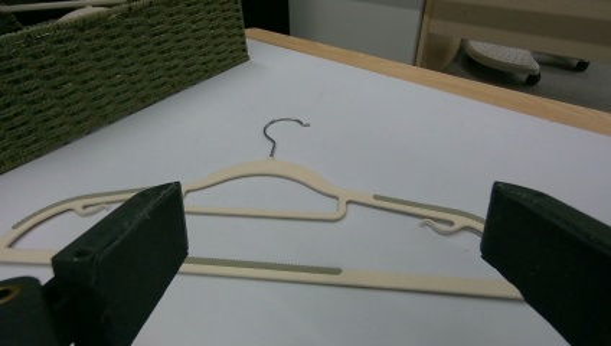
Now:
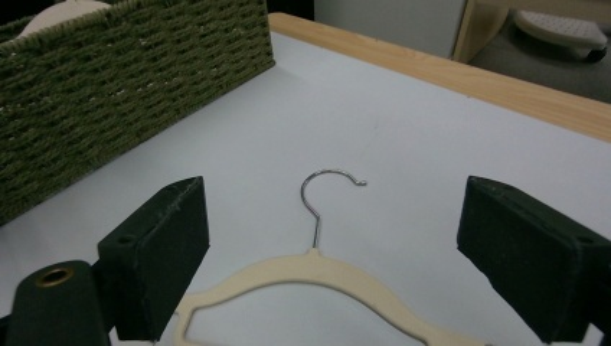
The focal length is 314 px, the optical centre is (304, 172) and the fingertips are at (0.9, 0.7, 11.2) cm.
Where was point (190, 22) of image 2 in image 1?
[186, 19]
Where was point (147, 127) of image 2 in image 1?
[150, 96]
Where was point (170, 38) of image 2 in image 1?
[171, 29]
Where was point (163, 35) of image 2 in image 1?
[166, 26]
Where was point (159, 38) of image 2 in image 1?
[163, 28]
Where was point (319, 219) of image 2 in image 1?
[275, 143]
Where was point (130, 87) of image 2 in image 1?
[140, 62]
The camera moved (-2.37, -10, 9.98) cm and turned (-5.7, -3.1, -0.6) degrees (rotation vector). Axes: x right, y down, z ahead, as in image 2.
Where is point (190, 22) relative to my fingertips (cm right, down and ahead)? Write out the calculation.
In image 1: (186, 19)
Lens distortion: small
Corrected for the turn = (186, 19) rotated by (5.7, 3.1, 0.6) degrees = (201, -20)
Disparity in y = -20 - 22 = -42 px
Pixels from centre = -20 - 172 = -192 px
Depth = (focal length * move down - pixels from centre * move ahead) / disparity = (314 * (-10) - (-192) * 9.98) / (-42) = (-3140 - (-1916.16)) / (-42) = -1223.84 / (-42) = 29.1 cm
Right of the camera ~ -10.6 cm
Down from the camera ~ -14.0 cm
Offset = (right, down, depth) - fingertips = (-10.6, -14.0, 29.1) - (0.9, 0.7, 11.2) = (-11.5, -14.7, 17.9) cm
If I closed now, would that point be between the fingertips? no
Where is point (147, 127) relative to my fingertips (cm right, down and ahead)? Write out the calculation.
In image 1: (150, 96)
Lens distortion: small
Corrected for the turn = (150, 96) rotated by (5.7, 3.1, 0.6) degrees = (167, 63)
Disparity in y = 63 - 127 = -64 px
Pixels from centre = 63 - 172 = -109 px
Depth = (focal length * move down - pixels from centre * move ahead) / disparity = (314 * (-10) - (-109) * 9.98) / (-64) = (-3140 - (-1087.82)) / (-64) = -2052.18 / (-64) = 32.1 cm
Right of the camera = (x - centre x) * depth / focal length = (147 - 304) * 32.1 / 314 = -16.1 cm
Down from the camera = (y - centre y) * depth / focal length = (127 - 172) * 32.1 / 314 = -4.6 cm
Offset = (right, down, depth) - fingertips = (-16.1, -4.6, 32.1) - (0.9, 0.7, 11.2) = (-17.0, -5.3, 20.9) cm
If I closed now, would that point be between the fingertips? no
